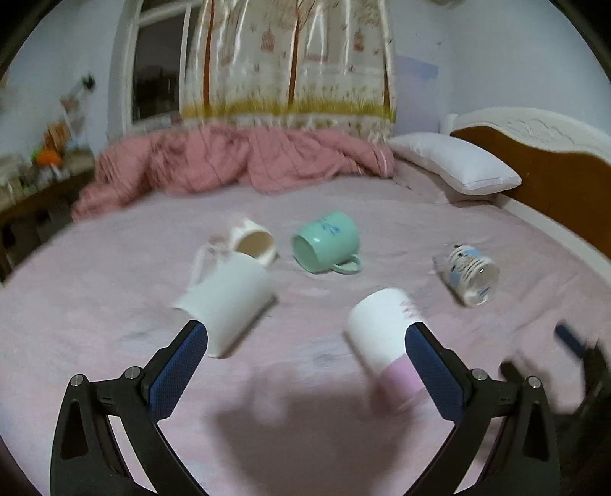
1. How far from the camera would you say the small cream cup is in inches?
15.9 in.
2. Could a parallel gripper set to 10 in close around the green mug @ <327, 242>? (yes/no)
Yes.
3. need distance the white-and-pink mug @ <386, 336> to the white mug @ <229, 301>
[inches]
6.2 in.
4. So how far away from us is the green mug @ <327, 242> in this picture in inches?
14.5 in.
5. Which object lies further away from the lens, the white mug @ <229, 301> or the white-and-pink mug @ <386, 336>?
The white mug.
